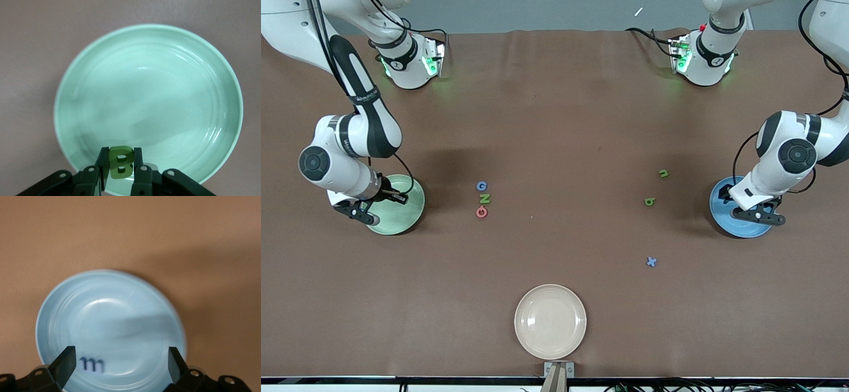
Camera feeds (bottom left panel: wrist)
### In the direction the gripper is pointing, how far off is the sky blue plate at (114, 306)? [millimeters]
51

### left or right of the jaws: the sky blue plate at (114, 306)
left

